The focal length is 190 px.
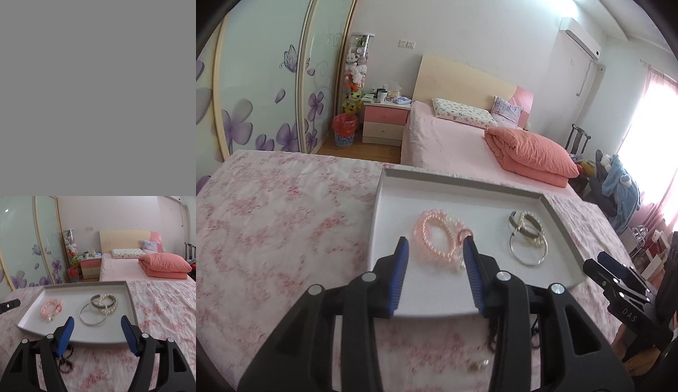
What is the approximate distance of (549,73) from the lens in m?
1.744

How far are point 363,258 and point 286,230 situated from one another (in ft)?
0.371

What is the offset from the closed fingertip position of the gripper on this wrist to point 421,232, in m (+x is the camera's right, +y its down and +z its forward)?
(-0.017, 0.008, 0.089)

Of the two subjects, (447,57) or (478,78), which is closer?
(447,57)

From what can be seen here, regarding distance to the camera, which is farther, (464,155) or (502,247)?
(464,155)

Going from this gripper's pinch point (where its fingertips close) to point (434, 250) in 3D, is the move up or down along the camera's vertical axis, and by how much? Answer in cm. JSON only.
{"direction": "down", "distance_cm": 2.7}

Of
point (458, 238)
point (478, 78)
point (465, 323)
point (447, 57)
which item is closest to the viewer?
point (465, 323)

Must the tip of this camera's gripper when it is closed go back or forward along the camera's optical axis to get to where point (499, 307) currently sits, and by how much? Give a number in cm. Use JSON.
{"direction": "back", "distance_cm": 6.7}

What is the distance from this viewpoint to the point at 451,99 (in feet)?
6.153

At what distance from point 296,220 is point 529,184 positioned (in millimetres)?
1237

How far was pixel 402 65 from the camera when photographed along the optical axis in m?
1.610

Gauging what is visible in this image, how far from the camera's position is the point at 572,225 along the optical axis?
359mm

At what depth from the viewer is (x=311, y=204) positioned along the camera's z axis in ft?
0.719

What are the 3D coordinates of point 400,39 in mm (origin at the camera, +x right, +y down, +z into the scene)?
(-374, -1657, 1393)

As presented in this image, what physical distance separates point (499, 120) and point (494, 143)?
0.714 meters

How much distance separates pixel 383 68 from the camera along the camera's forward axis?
1595mm

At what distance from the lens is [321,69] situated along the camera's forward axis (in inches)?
42.68

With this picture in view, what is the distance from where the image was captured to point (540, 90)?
192.5 centimetres

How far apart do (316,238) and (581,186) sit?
2.575 meters

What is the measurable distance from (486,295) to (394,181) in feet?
0.778

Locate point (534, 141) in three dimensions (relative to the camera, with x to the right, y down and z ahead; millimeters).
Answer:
(687, -386, 1136)

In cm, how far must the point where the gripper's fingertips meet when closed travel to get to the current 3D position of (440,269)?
8.9

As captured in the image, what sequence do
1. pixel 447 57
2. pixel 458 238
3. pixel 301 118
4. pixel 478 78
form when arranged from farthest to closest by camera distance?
pixel 478 78, pixel 447 57, pixel 301 118, pixel 458 238

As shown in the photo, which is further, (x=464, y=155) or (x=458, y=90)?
(x=458, y=90)

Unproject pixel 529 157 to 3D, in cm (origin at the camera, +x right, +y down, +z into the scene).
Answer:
(61.1, -25.7, 107.6)

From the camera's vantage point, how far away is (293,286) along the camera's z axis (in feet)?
0.437

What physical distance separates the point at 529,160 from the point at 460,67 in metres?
1.349
